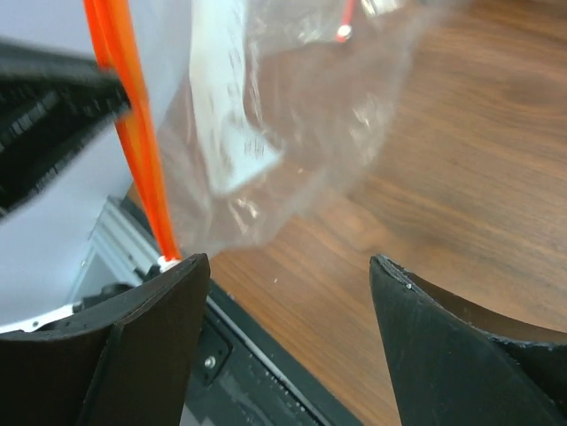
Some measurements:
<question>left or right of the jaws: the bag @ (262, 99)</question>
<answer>left</answer>
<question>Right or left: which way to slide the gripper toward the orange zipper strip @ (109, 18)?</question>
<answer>left</answer>
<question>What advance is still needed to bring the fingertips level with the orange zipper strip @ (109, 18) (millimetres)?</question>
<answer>71 mm</answer>
